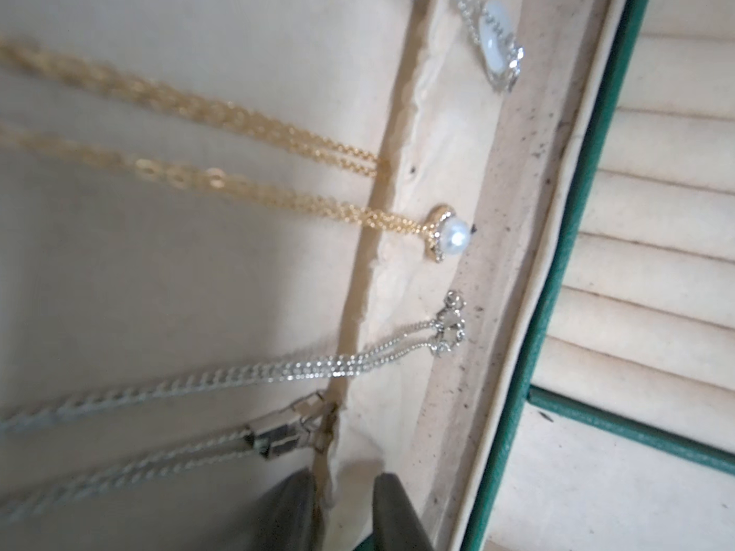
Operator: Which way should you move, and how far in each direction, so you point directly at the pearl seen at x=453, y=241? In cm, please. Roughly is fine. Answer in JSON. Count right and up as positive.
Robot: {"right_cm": 3, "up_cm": 5}
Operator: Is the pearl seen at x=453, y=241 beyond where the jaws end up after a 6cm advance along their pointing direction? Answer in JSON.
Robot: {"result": false}
